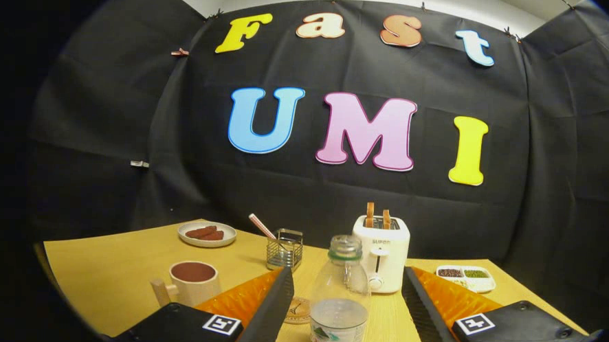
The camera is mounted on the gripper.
Question: Could you estimate how much farther the small snack tray located at (467, 278) is from the camera than the coaster located at (298, 310)?
[a] 7.5 cm [b] 26.1 cm [c] 48.8 cm [d] 14.0 cm
Answer: a

Question: What's the distance from my viewpoint to the white toaster located at (381, 252)?
[a] 36.5 cm [b] 89.7 cm [c] 57.2 cm
Answer: a

Question: How far is pixel (476, 270) from the coaster located at (298, 310)?
[a] 11.9 cm [b] 47.4 cm [c] 23.8 cm [d] 6.0 cm
Answer: b

Question: Judging from the image, how far is the small snack tray located at (467, 278) from pixel (220, 74)?
[a] 130.0 cm [b] 30.1 cm [c] 14.5 cm [d] 62.5 cm
Answer: a

Question: Does pixel (460, 120) sit beyond the 100 cm mark from the camera?
[a] No [b] Yes
Answer: a

